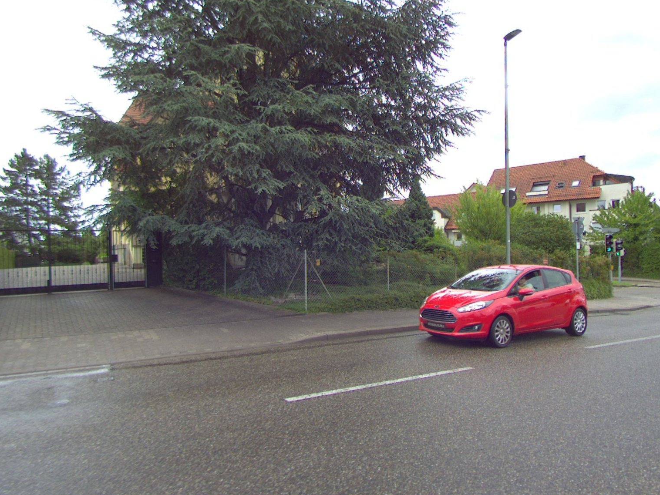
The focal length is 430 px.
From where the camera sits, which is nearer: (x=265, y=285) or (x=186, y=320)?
(x=186, y=320)

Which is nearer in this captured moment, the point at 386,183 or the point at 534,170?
the point at 386,183

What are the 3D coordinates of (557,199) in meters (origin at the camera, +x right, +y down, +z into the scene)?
(28.35, -5.74, 54.50)

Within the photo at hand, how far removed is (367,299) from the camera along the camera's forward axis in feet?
39.6

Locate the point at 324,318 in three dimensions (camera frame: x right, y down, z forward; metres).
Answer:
(-0.16, 1.67, 10.51)

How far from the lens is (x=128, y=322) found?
9272 millimetres

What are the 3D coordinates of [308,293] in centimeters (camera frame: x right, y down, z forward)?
(-66, 132, 1281)

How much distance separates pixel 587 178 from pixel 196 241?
54.9 metres

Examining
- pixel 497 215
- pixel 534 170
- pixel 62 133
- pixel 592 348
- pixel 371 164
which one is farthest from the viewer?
pixel 534 170

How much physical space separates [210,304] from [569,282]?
861 cm

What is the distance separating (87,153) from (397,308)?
1074 cm

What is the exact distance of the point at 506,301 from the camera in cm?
798

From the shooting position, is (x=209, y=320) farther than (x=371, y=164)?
No

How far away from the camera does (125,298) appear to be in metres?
11.7

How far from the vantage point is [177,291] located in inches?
520

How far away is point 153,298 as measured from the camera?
11.9 metres

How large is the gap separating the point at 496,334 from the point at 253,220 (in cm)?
770

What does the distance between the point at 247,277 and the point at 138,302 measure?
2.98m

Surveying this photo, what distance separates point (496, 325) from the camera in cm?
789

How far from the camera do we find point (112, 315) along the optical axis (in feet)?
32.1

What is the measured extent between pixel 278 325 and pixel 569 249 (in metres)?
14.4

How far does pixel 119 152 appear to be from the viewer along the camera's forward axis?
11.7m

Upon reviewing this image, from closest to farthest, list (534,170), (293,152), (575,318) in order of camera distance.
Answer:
1. (575,318)
2. (293,152)
3. (534,170)
